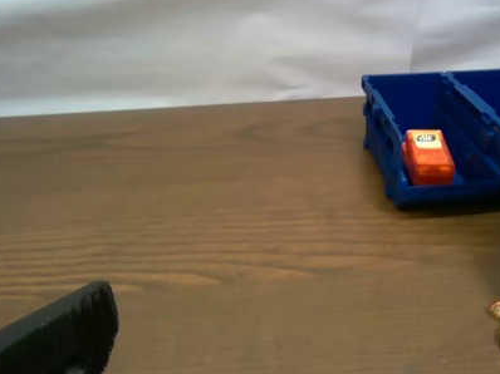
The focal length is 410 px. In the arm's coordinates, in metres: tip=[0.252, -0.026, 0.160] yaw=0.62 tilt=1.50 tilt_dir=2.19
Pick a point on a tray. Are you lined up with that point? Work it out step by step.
Tray: at (462, 190)
Where the gripper would land if lowered vertically: below the image
Error right in the image ≈ 0.129 m
Error up in the image ≈ 0.251 m
Image right, in the arm's axes = (cos(yaw), sin(yaw)) = (cos(0.62), sin(0.62)) = (0.814, 0.581)
Image up, in the arm's axes = (-sin(yaw), cos(yaw)) = (-0.581, 0.814)
Move = error right × image right + error up × image up = 0.129 × (0.814, 0.581) + 0.251 × (-0.581, 0.814) = (-0.041, 0.279) m
Goal = tip + move = (0.252, -0.026) + (-0.041, 0.279) = (0.211, 0.253) m
Length of the move = √((-0.041)² + 0.279²) = 0.282 m
Lined up (within 0.02 m)? 0.282 ≥ 0.02, so no
